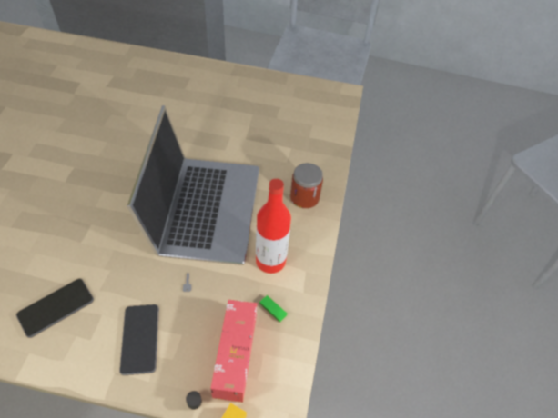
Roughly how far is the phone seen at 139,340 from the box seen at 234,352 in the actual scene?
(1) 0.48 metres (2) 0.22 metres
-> (2)
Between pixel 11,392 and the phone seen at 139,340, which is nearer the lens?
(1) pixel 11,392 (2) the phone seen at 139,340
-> (2)
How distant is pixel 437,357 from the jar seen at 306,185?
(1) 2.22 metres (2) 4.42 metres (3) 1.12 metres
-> (3)
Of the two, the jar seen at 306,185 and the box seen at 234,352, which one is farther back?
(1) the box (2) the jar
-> (2)
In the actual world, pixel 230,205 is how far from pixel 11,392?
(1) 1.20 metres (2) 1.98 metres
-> (1)
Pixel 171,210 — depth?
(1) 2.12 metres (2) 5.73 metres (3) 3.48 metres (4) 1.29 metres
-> (4)
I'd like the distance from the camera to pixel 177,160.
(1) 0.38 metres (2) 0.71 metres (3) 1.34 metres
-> (3)
